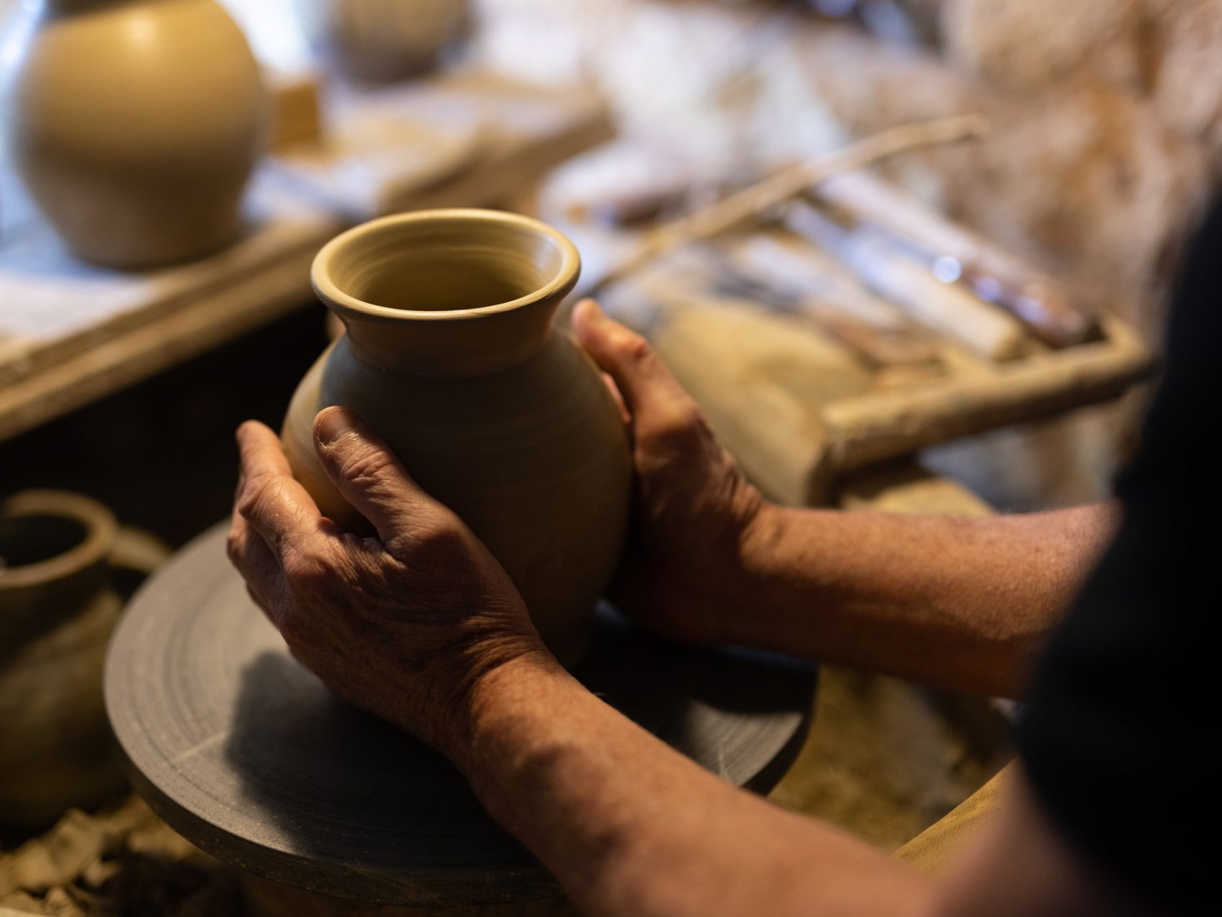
Work out how far the surface at <944, 780> is from the spinning wheel disc seen at <370, 771>. Give it in cm.
37.6 cm.
Work out how far the wet clay vase seen at <478, 397> is from the surface at <763, 564>. Give it in cm.
16.0 cm.
Work out how far the surface at <183, 731> is from the surface at <431, 402>. Give it in cm.
19.4 cm.
